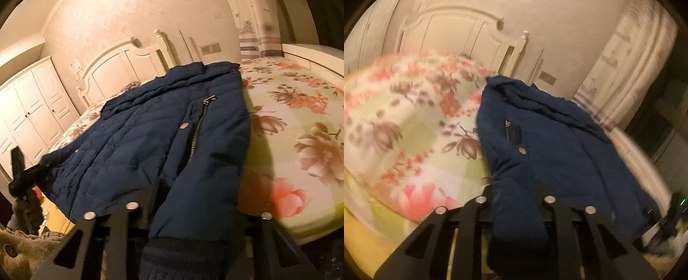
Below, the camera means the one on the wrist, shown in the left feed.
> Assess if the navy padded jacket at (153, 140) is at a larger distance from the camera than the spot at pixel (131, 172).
yes
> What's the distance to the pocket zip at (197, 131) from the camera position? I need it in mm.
about 184 mm
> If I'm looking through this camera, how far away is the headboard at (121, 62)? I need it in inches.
about 52.1 in
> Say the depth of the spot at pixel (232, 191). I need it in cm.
about 8.7 cm
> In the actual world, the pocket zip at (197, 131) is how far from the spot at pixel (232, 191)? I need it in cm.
about 10.8 cm
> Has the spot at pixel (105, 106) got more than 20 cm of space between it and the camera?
yes
